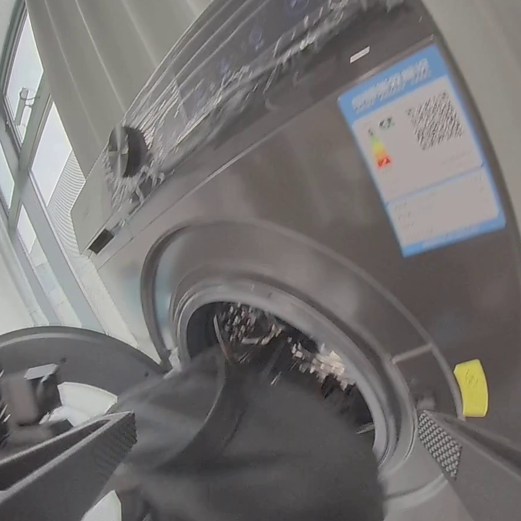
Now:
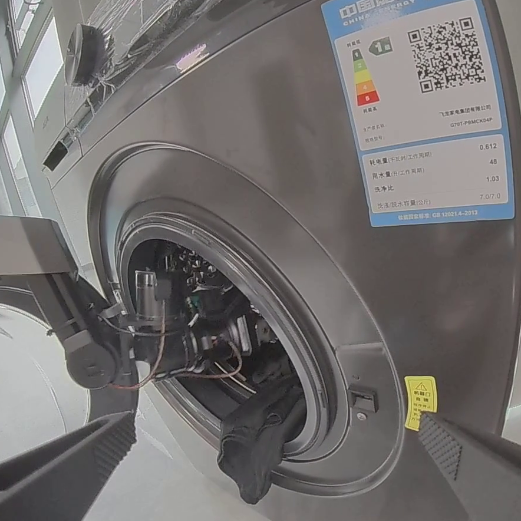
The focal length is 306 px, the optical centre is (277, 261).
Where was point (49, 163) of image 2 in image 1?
[94, 248]
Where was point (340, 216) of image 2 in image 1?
[378, 252]
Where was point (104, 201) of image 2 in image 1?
[154, 276]
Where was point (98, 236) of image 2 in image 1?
[151, 309]
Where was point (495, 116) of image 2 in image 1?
[476, 157]
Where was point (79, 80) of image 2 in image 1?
[126, 173]
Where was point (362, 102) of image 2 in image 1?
[380, 166]
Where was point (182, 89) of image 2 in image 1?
[229, 174]
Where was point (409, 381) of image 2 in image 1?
[459, 369]
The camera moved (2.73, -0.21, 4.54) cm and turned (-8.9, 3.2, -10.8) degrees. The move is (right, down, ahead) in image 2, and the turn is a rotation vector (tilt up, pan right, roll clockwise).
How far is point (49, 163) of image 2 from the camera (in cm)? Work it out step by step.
Same point in image 1: (94, 248)
Lens distortion: too large to triangulate
Depth ~ 37.6 cm
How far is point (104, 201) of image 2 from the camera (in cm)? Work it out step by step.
Same point in image 1: (154, 276)
Lens distortion: too large to triangulate
Depth ~ 32.8 cm
